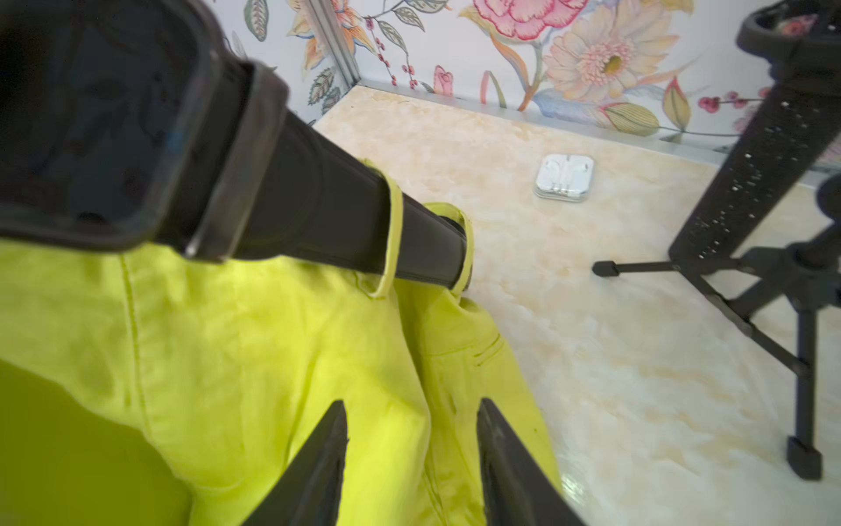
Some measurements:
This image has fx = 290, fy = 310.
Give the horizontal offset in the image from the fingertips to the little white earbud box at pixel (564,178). Maybe 18.0 cm right.
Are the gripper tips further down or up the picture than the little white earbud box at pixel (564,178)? In the picture, the gripper tips appear further down.
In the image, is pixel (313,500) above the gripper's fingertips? No.
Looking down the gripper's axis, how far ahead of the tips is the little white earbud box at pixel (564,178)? Approx. 28.9 cm.
